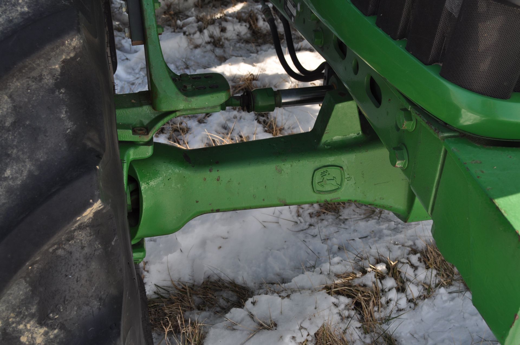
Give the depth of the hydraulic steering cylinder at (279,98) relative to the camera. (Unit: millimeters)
Looks like 1752mm.
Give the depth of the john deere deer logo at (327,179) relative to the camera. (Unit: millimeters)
Looks like 1641mm.
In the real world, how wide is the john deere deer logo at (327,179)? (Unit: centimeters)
7.5cm, roughly.
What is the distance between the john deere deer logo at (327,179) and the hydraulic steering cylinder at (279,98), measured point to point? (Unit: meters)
Around 0.247m.
